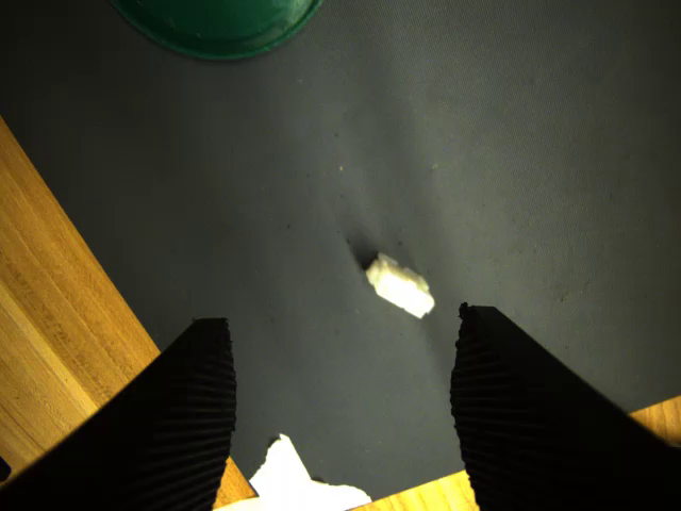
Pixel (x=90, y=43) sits 25.2 cm from the camera.
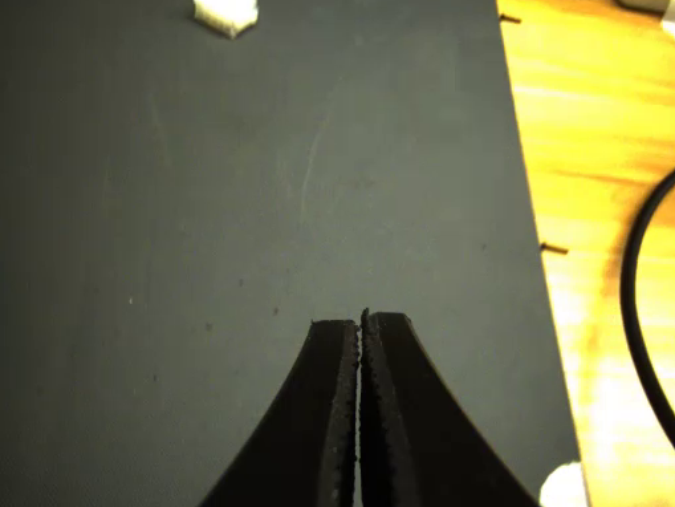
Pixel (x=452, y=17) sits 40.5 cm from the camera.
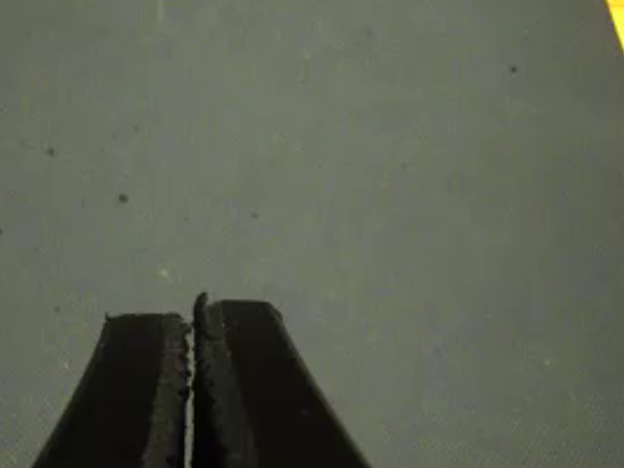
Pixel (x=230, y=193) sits 30.4 cm from the camera.
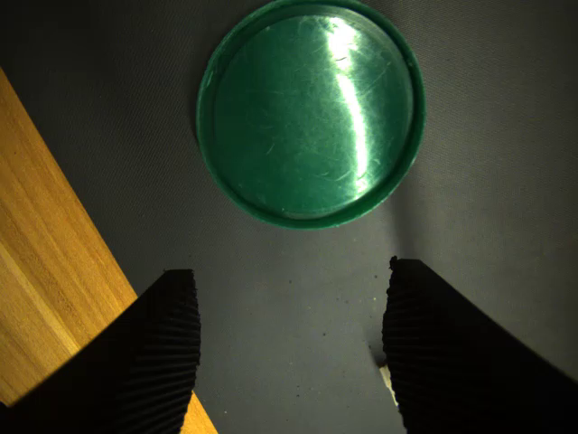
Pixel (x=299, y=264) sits 28.1 cm from the camera.
